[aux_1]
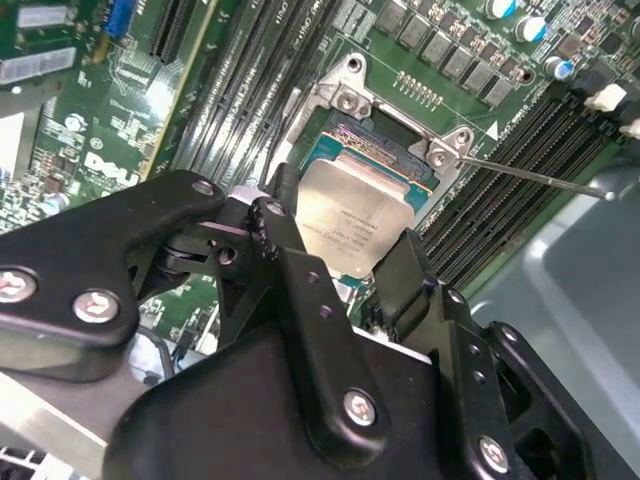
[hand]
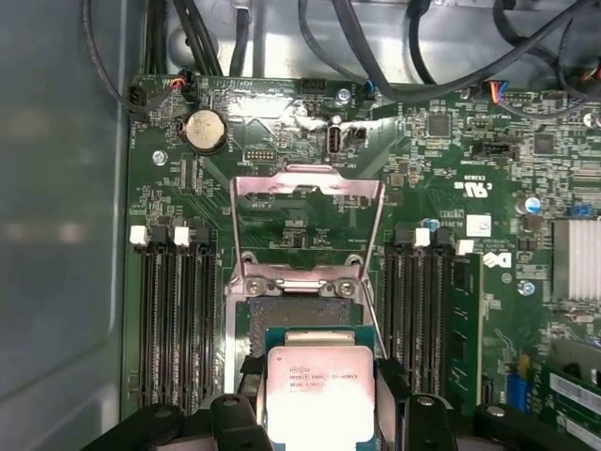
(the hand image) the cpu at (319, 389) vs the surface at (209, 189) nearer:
The cpu at (319, 389).
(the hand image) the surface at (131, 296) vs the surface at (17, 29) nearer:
The surface at (17, 29).
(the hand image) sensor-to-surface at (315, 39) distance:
21.0 centimetres.
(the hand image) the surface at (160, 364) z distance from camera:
18.9 centimetres.
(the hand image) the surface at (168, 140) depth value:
19.3 centimetres.
